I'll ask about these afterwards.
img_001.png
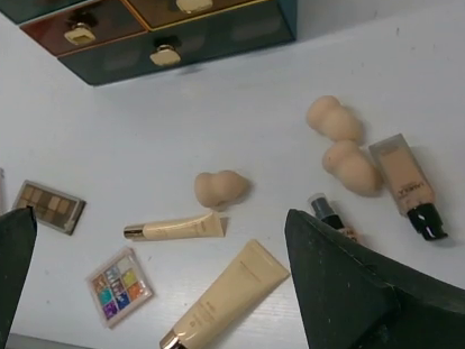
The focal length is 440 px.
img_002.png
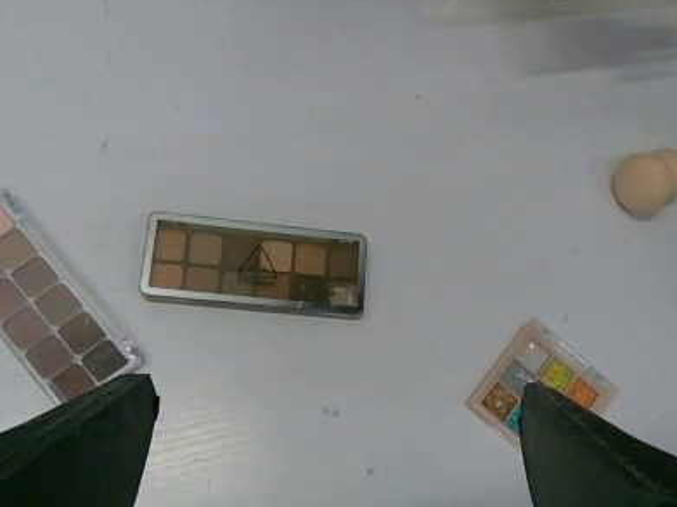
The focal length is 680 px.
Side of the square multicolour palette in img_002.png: right.
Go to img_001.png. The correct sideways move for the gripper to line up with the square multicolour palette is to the left.
